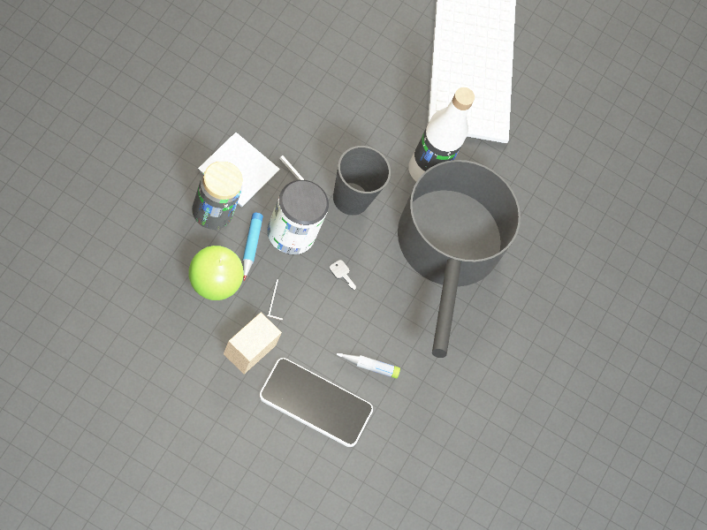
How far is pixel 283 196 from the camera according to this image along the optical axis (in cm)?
306.3

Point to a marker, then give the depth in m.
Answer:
(252, 242), 3.126 m

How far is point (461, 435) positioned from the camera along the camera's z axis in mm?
3083

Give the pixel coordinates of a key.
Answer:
(341, 272)

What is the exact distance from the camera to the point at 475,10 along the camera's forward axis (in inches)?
133.36

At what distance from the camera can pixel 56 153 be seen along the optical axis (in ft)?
10.301

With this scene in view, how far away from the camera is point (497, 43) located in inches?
132.76

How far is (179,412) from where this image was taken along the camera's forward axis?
3.006 meters

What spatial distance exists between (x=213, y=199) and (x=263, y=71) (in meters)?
0.310

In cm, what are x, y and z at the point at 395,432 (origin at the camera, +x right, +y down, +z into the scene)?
(6.1, 24.4, 306.2)

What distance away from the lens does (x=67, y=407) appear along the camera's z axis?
2.973 meters

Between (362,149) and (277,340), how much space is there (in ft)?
1.057

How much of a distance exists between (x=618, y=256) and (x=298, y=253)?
1.673 ft

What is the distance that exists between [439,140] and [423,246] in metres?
0.162

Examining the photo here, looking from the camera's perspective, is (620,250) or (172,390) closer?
(172,390)

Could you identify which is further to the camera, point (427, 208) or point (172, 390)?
point (427, 208)

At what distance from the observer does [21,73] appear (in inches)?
125.38

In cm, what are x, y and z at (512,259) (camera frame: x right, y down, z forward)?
(24.4, -0.9, 322.6)
